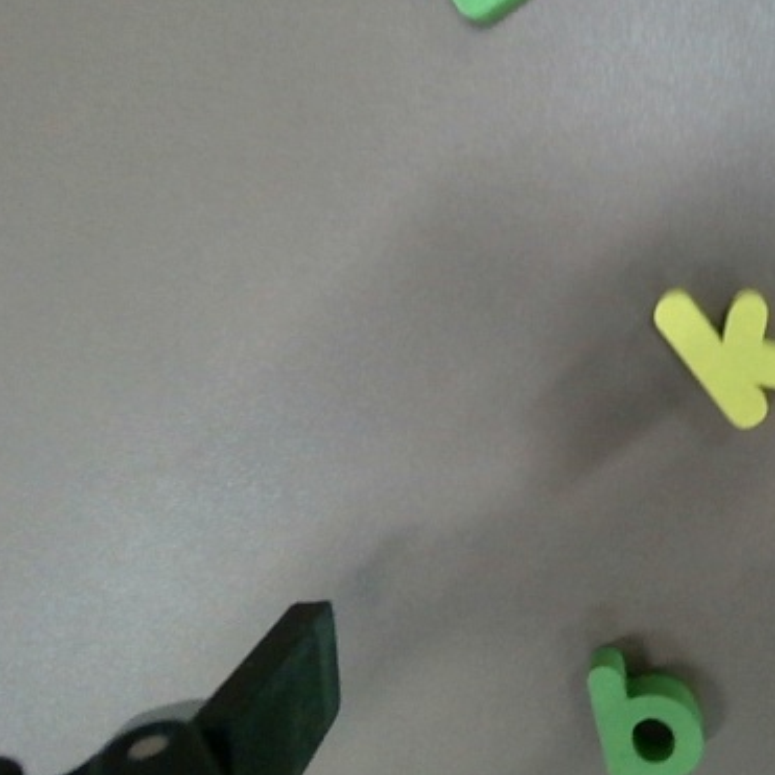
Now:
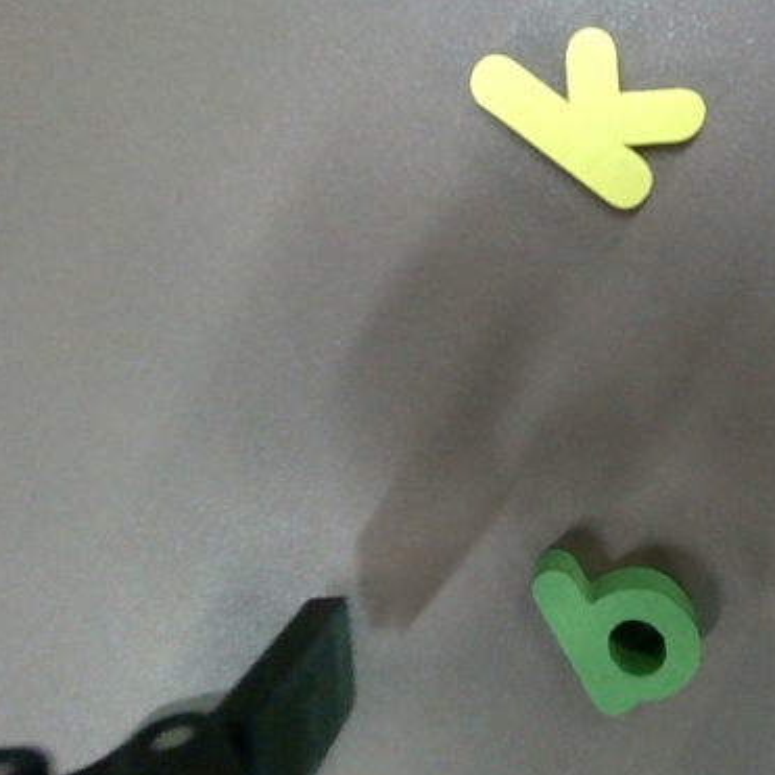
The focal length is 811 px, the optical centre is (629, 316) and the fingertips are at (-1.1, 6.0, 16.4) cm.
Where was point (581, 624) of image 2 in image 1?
[615, 712]
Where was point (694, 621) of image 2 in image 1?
[701, 729]
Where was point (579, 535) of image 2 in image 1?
[631, 642]
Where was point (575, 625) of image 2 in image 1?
[610, 711]
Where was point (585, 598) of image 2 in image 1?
[624, 693]
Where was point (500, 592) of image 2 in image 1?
[558, 667]
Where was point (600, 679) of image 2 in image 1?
[618, 756]
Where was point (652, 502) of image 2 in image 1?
[691, 627]
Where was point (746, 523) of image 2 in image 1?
[758, 655]
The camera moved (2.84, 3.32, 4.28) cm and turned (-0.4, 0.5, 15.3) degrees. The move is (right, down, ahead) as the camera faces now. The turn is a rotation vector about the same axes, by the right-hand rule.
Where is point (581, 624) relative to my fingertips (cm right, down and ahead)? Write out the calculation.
Same point in image 1: (615, 712)
Lens distortion: small
Without the rotation = (615, 712) rotated by (0.4, -0.5, -15.3) degrees = (712, 696)
Parallax in x = 712 - 581 = 131 px
Pixels from centre = 712 - 629 = 83 px
Depth = (focal length · move right - pixels from centre · move ahead) / parallax = (811 · 2.84 - 83 · 4.28) / 131 = (2303.24 - 355.24) / 131 = 1948 / 131 = 14.9 cm
Right of the camera = (x - centre x) · depth / focal length = (581 - 629) · 14.9 / 811 = -0.9 cm
Down from the camera = (y - centre y) · depth / focal length = (624 - 316) · 14.9 / 811 = 5.7 cm
From the fingertips = (right, down, depth) - fingertips = (-0.9, 5.7, 14.9) - (-1.1, 6.0, 16.4) = (0.2, -0.3, -1.5) cm
Between the fingers? yes
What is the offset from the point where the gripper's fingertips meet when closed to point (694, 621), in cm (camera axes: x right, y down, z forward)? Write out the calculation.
Same point in image 1: (701, 729)
Lens distortion: small
Without the rotation = (701, 729) rotated by (0.4, -0.5, -15.3) degrees = (799, 689)
Parallax in x = 799 - 694 = 105 px
Pixels from centre = 799 - 629 = 170 px
Depth = (focal length · move right - pixels from centre · move ahead) / parallax = (811 · 2.84 - 170 · 4.28) / 105 = (2303.24 - 727.6) / 105 = 1575.64 / 105 = 15.0 cm
Right of the camera = (x - centre x) · depth / focal length = (694 - 629) · 15.0 / 811 = 1.2 cm
Down from the camera = (y - centre y) · depth / focal length = (621 - 316) · 15.0 / 811 = 5.6 cm
From the fingertips = (right, down, depth) - fingertips = (1.2, 5.6, 15.0) - (-1.1, 6.0, 16.4) = (2.3, -0.4, -1.4) cm
Between the fingers? maybe
